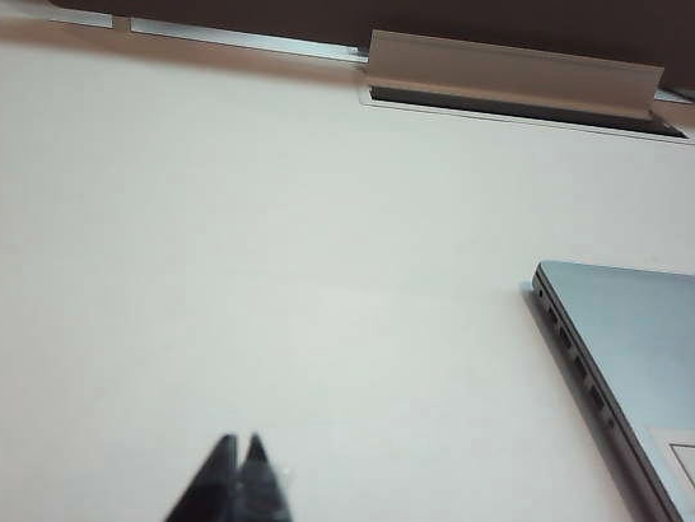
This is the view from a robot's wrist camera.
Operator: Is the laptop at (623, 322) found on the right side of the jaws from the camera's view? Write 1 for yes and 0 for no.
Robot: 1
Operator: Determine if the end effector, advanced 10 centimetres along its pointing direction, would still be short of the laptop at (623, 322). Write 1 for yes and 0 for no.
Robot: 1
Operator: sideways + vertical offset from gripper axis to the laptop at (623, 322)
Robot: right by 19.3 centimetres, then down by 13.1 centimetres
